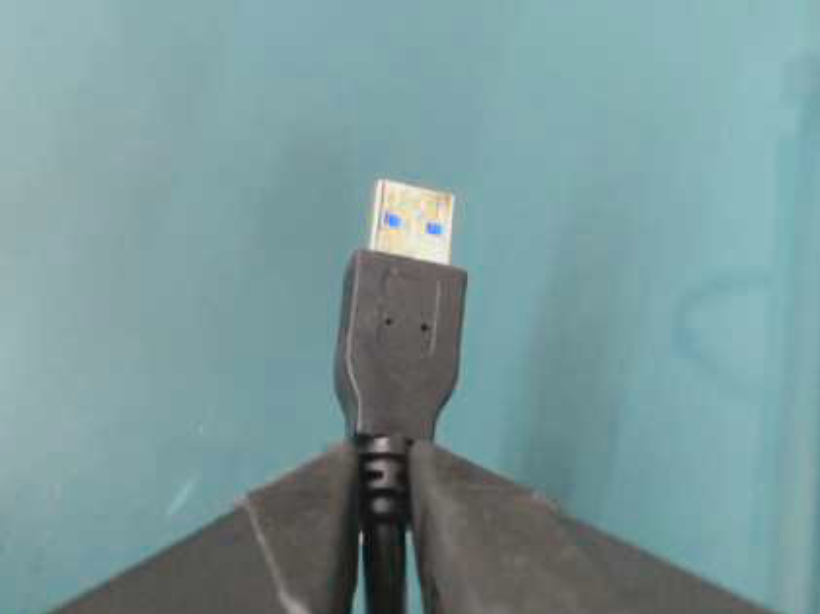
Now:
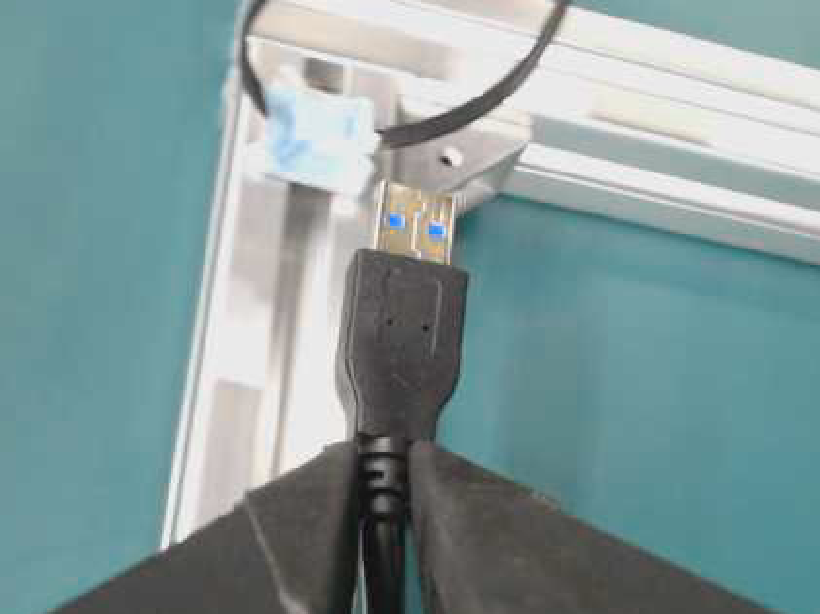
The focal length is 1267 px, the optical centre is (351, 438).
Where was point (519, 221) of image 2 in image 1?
out of view
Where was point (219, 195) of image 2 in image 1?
out of view
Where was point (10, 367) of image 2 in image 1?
[671, 363]
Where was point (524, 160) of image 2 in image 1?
out of view
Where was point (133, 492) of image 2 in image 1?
[793, 490]
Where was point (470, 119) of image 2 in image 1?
out of view
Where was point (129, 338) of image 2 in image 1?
[776, 340]
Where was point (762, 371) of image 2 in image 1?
out of view
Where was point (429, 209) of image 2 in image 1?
moved
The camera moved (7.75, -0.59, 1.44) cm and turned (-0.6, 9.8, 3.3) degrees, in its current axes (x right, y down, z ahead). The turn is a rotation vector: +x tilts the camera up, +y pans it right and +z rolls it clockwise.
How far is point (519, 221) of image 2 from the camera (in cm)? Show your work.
Match in image 1: out of view, so can't triangulate
Depth: about 26.7 cm
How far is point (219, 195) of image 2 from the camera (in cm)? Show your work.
Match in image 1: out of view, so can't triangulate
Depth: about 23.5 cm
